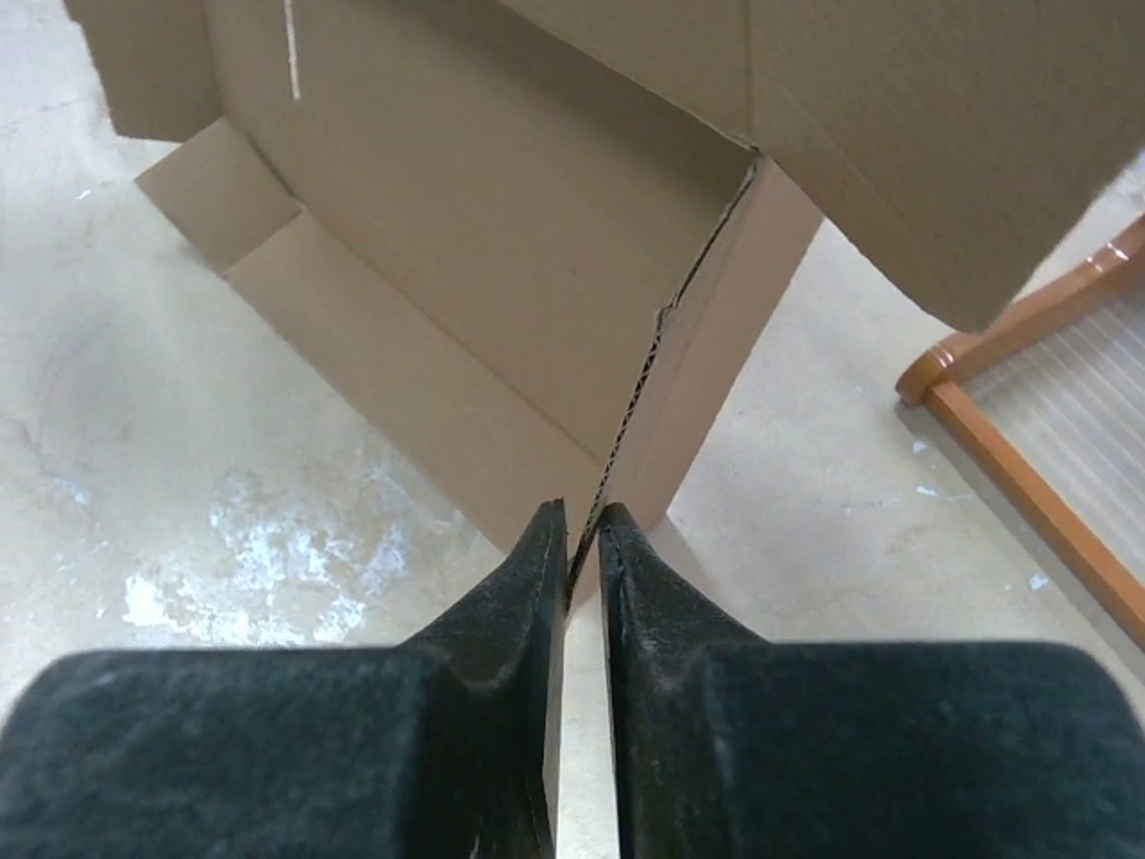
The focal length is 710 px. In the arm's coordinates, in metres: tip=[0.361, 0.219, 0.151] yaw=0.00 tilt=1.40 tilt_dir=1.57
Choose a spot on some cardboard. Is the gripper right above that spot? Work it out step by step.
Cardboard: at (526, 260)
Going straight down, the gripper lands at: (588, 657)
Offset right in the image ≈ -0.020 m
Offset up in the image ≈ 0.123 m
Image right, in the arm's axes = (cos(yaw), sin(yaw)) = (cos(0.00), sin(0.00)) = (1.000, 0.000)
Image up, in the arm's axes = (-sin(yaw), cos(yaw)) = (0.000, 1.000)
Move = offset right × image right + offset up × image up = -0.020 × (1.000, 0.000) + 0.123 × (0.000, 1.000) = (-0.020, 0.123) m
Target = tip + move = (0.361, 0.219) + (-0.020, 0.123) = (0.341, 0.342) m
Length of the move = √((-0.020)² + 0.123²) = 0.125 m
Lined up (within 0.02 m)? 0.125 ≥ 0.02, so no
